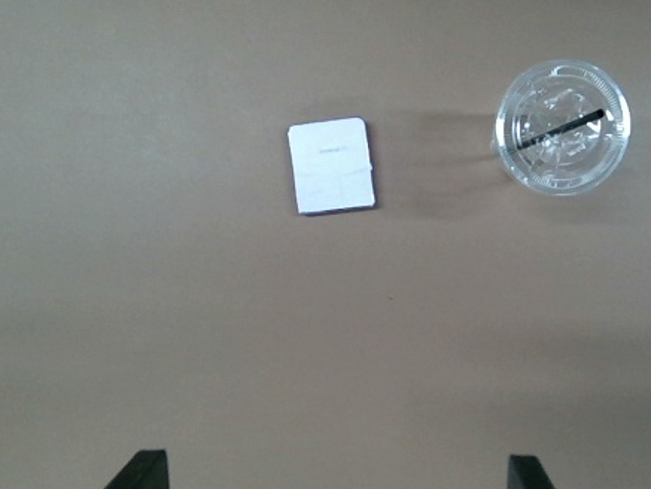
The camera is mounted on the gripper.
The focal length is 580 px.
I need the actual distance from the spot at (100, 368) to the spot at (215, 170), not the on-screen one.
24.0 centimetres
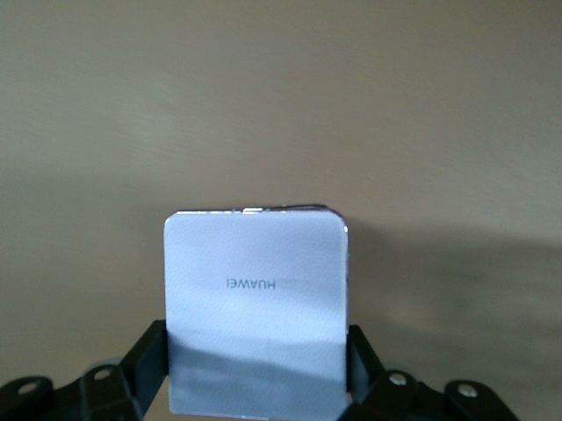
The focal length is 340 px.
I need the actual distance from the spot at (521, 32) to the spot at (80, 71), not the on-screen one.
24.1 centimetres
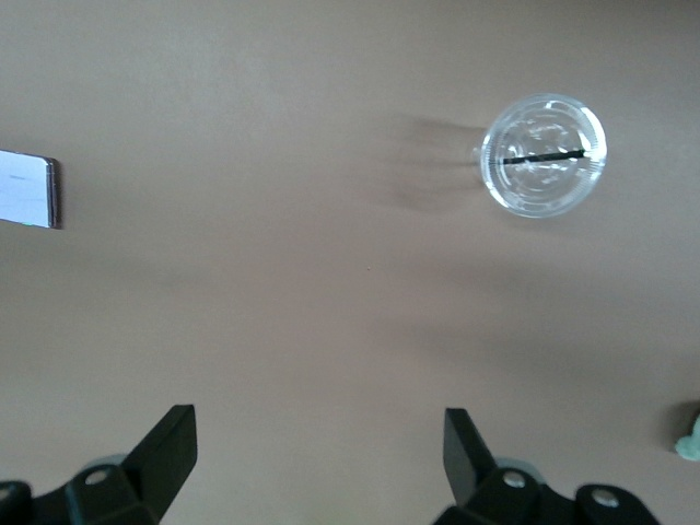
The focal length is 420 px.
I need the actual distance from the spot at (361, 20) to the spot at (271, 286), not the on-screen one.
32.3 centimetres
